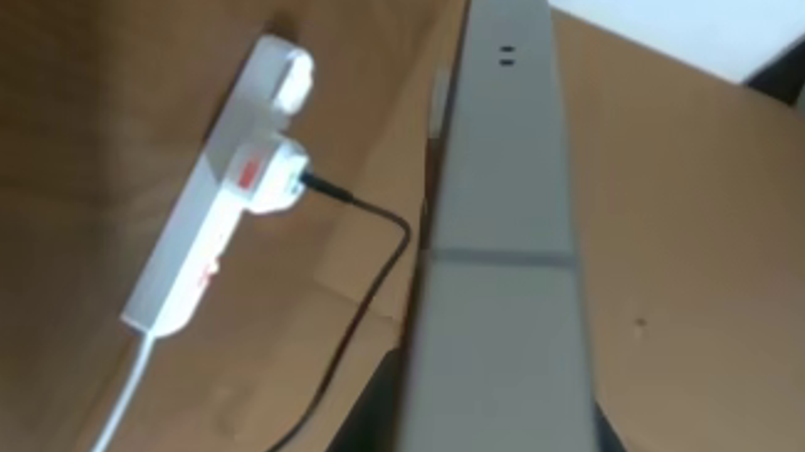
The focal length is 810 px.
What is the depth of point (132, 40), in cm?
39.0
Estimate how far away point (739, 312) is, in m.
0.86
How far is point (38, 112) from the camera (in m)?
0.34
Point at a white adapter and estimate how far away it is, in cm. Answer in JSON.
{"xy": [250, 169], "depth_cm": 49.6}
